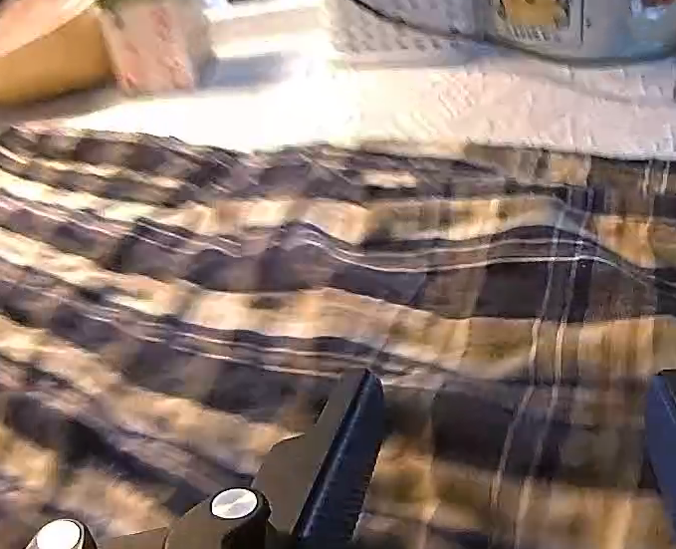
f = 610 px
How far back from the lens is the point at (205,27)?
15.7 inches
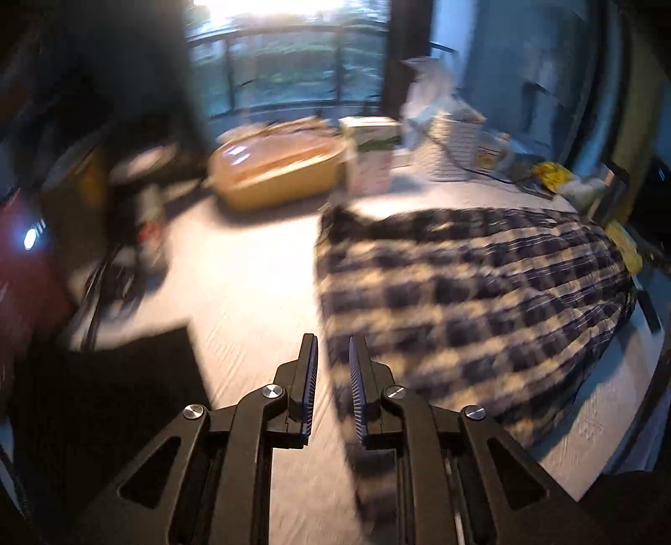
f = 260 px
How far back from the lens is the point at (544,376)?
6.3 inches
